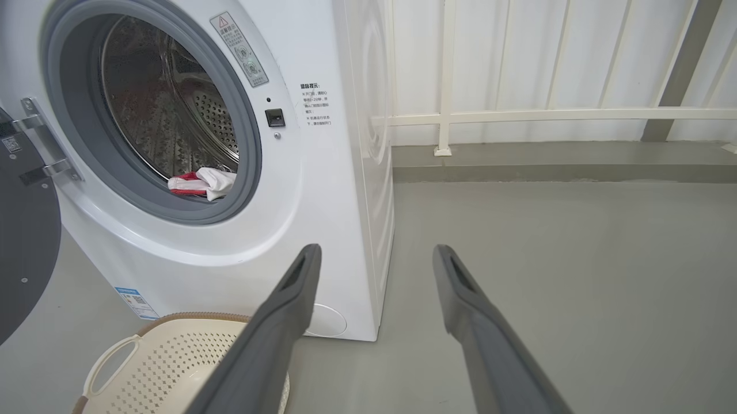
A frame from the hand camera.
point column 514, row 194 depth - 42in
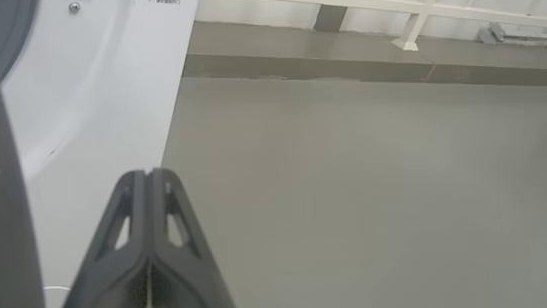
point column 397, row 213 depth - 44in
